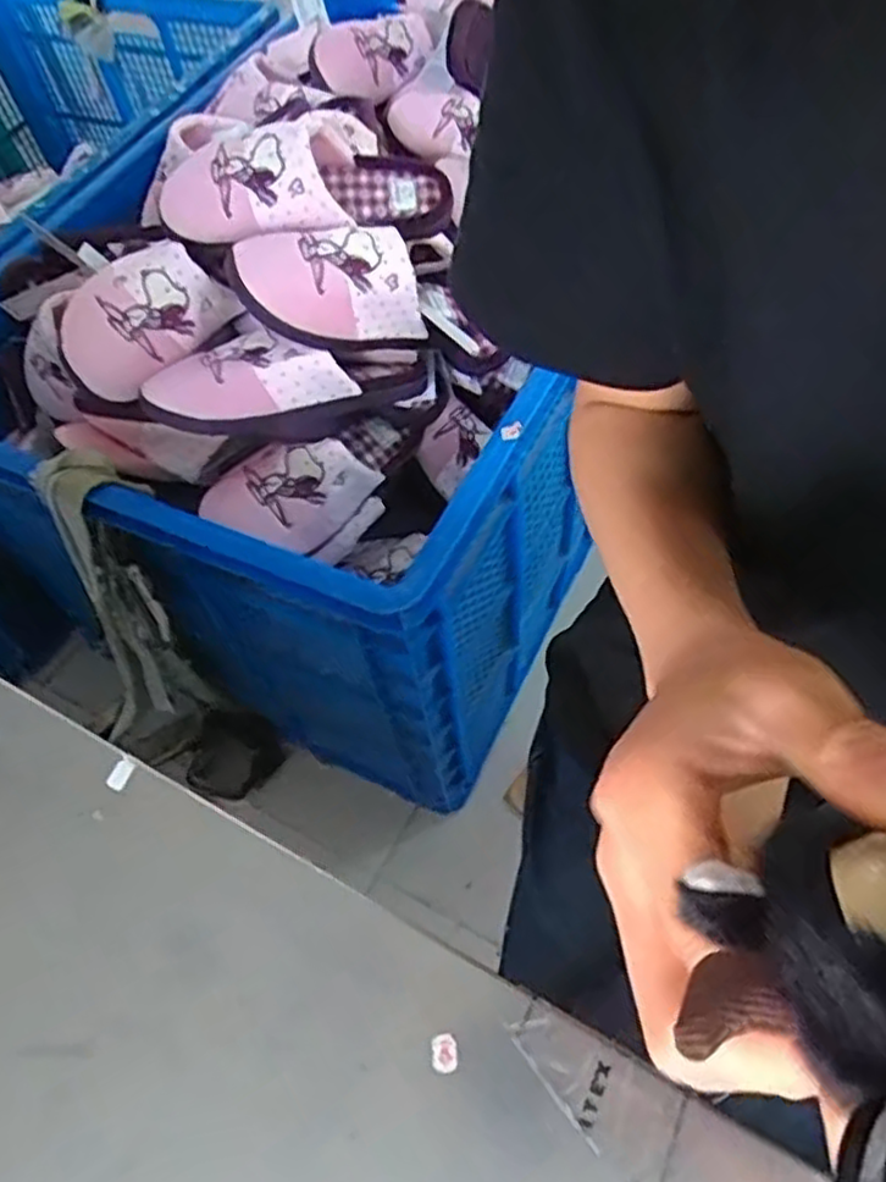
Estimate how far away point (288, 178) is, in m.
0.679
